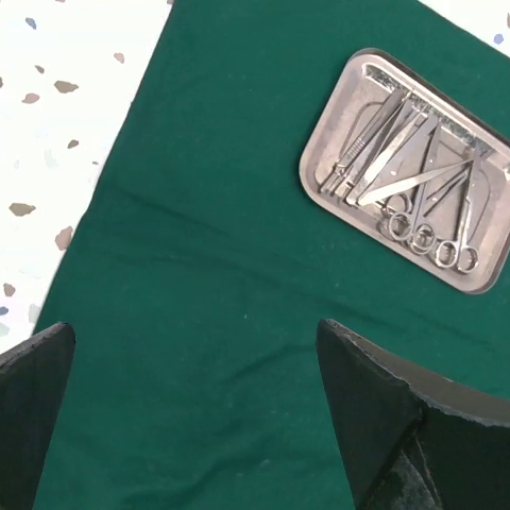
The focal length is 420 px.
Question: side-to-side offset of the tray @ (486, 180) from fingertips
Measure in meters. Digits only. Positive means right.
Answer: 0.291

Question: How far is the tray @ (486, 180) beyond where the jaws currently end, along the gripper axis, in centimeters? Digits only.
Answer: 26.6

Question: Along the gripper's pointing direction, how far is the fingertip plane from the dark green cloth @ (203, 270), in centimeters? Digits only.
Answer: 15.3

